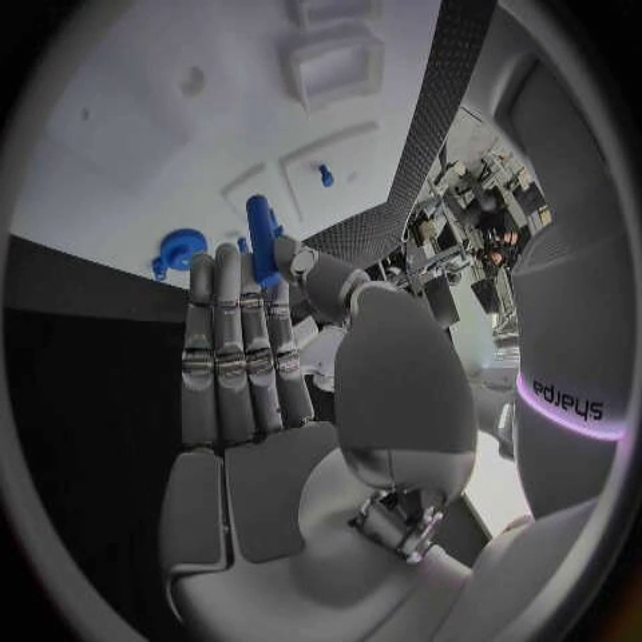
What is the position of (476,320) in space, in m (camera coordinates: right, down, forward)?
(2.826, 0.023, 2.474)

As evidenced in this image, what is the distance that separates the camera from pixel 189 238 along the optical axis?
6.65 inches

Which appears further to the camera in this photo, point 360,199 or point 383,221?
point 383,221

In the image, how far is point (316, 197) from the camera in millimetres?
224

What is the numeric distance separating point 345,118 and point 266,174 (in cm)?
9.2

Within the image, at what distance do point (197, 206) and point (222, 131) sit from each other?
0.075 meters

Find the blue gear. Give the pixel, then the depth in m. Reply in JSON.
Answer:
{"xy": [178, 249], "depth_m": 0.171}

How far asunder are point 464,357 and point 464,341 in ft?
0.807

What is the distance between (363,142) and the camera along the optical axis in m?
0.161

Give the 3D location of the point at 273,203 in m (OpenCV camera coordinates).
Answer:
(-0.056, -0.115, 0.203)

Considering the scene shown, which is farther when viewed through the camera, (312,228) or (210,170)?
(312,228)

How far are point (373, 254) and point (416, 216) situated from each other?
0.835 m

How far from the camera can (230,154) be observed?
0.123 metres

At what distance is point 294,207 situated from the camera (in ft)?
0.741

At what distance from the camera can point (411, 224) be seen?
1.138 meters

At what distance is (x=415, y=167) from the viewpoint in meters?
0.234

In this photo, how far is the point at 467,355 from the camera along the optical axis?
8.534 feet

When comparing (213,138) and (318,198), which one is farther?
(318,198)
